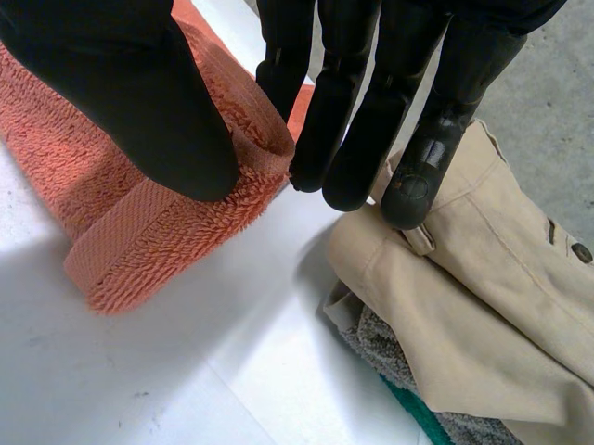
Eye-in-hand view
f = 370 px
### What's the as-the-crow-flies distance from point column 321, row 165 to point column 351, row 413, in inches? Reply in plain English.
It comes to 6.7 inches.

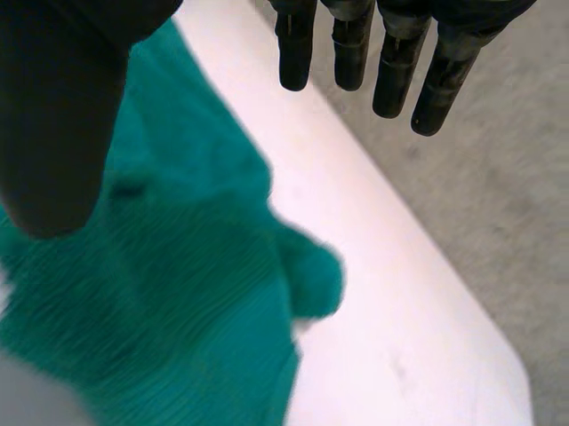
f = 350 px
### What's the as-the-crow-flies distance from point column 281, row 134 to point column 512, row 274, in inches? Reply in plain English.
It comes to 19.4 inches.

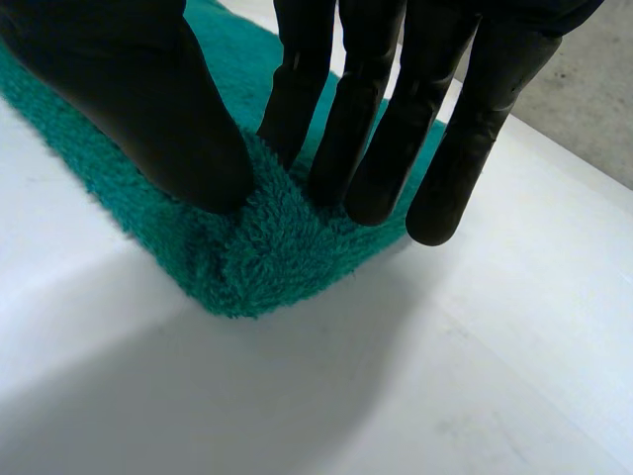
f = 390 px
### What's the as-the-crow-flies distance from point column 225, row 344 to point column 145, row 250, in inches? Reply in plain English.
It comes to 1.7 inches.

